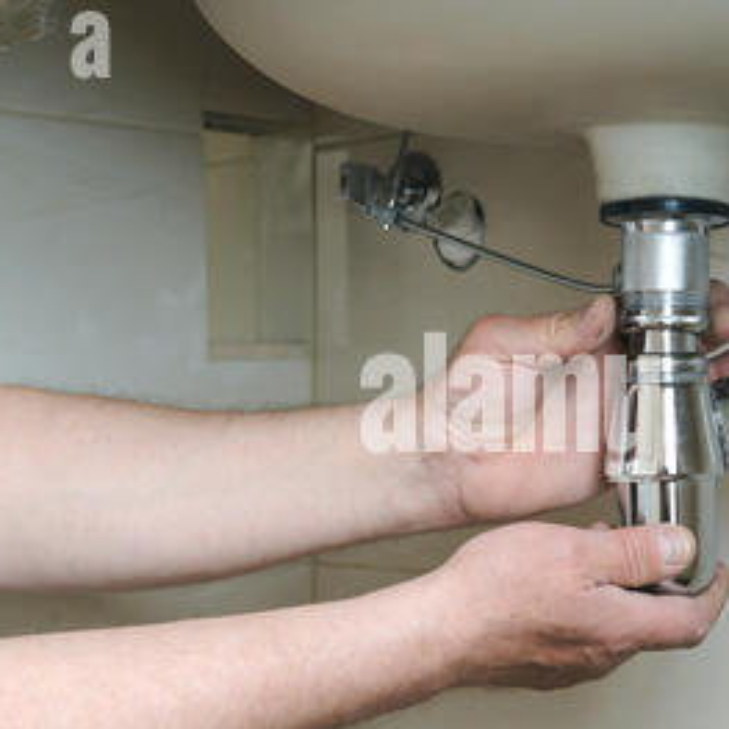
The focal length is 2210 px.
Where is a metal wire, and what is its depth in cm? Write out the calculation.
Pixel: (505, 259)
Edges: (397, 220), (613, 292)
Size in the image = sqrt((613 - 397)**2 + (292 - 220)**2) = 228 px
Actual size ~ 11.7 cm
Distance from the camera = focal length * actual size / size in the image = 2210 * 11.7 / 228 = 113.4 cm
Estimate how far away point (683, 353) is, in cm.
103.9
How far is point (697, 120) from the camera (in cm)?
101.1
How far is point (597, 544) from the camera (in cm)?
99.3
